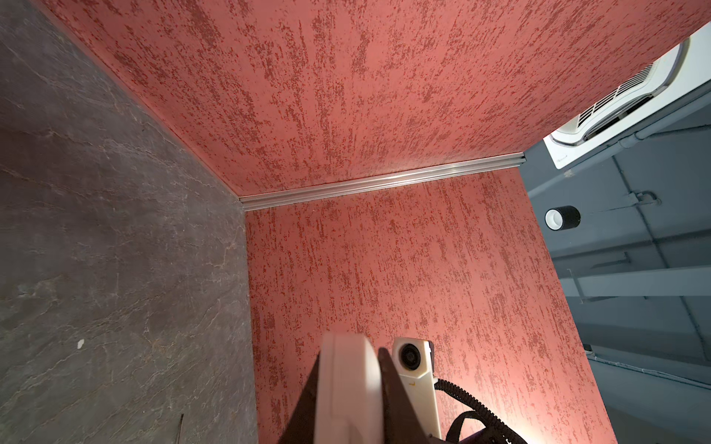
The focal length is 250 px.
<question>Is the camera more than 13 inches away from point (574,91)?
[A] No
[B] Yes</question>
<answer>B</answer>
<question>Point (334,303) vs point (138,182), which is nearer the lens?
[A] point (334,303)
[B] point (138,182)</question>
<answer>B</answer>
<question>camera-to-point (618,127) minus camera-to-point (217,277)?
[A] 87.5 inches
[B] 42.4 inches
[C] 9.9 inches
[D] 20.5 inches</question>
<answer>B</answer>
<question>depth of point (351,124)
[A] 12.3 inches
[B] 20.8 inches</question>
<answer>B</answer>
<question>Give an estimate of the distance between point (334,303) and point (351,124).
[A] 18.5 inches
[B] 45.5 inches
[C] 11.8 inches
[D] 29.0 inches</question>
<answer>A</answer>
